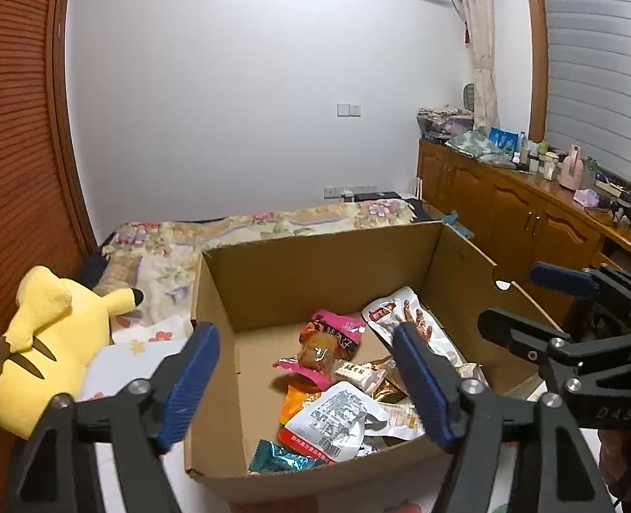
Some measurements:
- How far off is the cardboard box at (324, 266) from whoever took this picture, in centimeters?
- 35.0 cm.
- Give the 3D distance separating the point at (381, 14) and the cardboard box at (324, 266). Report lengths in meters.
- 2.069 m.
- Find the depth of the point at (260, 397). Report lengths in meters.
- 0.287 m.
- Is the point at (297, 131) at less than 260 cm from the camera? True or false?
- True.
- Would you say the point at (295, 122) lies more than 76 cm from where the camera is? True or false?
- True.
